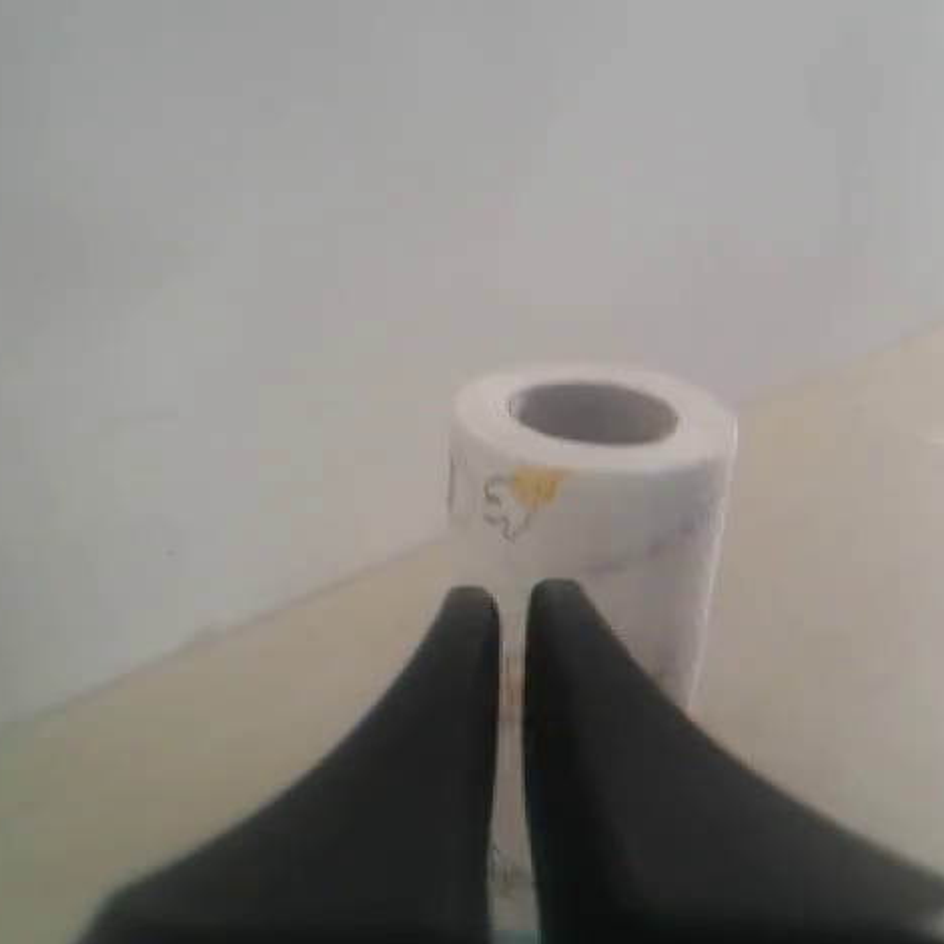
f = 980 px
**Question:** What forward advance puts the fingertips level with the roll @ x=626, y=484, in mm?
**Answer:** 123 mm

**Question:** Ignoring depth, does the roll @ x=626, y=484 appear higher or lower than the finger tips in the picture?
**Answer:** higher

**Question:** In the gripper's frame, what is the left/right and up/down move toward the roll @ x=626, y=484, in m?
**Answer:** 0.027 m to the right; 0.024 m down

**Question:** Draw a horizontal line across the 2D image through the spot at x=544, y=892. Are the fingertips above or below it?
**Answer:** above

